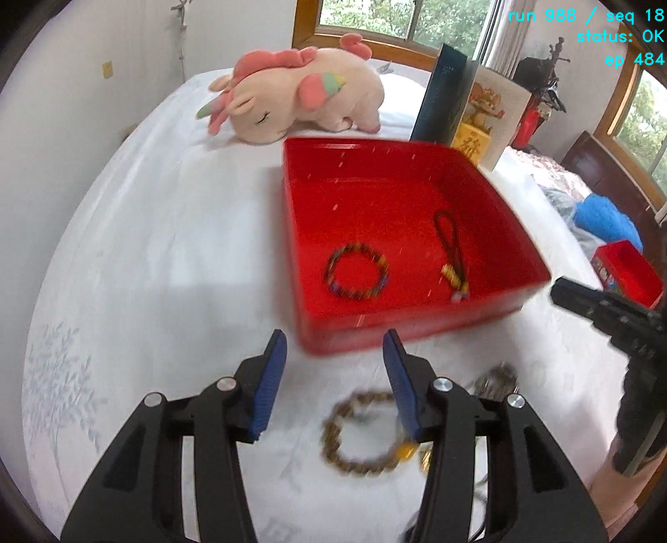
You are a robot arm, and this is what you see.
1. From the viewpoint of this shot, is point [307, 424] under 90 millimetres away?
no
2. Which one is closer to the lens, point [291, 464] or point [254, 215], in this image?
point [291, 464]
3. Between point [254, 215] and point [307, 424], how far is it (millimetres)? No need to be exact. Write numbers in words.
two hundred twenty-one millimetres
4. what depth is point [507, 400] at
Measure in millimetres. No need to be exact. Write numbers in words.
sixty millimetres
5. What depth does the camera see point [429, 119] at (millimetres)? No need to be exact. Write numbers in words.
three hundred forty-four millimetres
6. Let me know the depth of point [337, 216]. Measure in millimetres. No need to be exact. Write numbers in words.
two hundred eighty-nine millimetres
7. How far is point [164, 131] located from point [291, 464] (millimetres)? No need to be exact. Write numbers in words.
six hundred two millimetres
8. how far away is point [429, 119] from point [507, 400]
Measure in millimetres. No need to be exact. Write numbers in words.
four hundred twenty-two millimetres
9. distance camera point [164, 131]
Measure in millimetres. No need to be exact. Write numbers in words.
three hundred ninety-one millimetres
